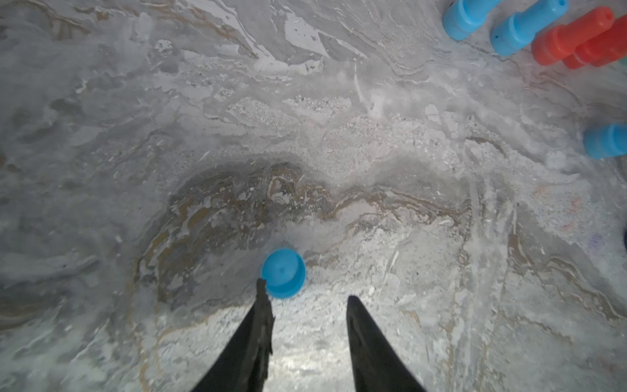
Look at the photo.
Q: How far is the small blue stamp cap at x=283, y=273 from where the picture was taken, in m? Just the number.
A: 0.129
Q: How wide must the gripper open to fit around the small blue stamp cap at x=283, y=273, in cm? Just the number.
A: 2.4
